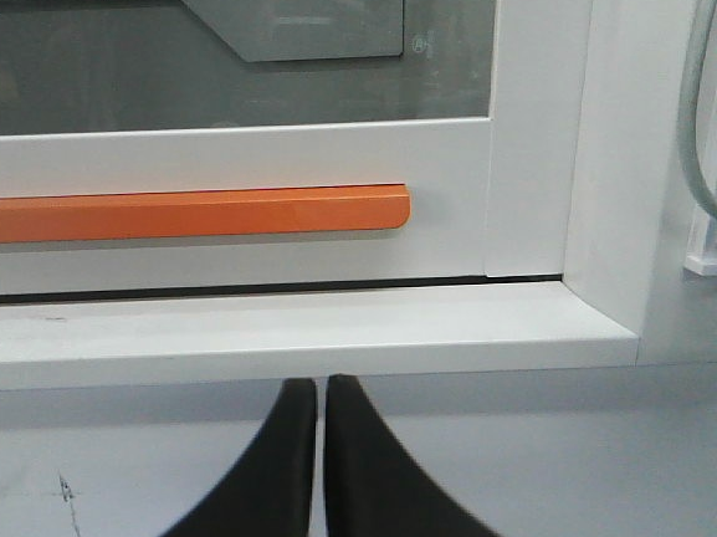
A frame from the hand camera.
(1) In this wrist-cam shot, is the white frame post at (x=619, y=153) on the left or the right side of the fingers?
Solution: right
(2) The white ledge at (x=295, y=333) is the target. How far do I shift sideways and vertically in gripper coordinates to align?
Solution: 1.3 cm left and 10.4 cm down
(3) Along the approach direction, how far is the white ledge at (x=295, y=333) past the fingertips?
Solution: 24.2 cm
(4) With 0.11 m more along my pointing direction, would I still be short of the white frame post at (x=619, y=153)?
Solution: yes
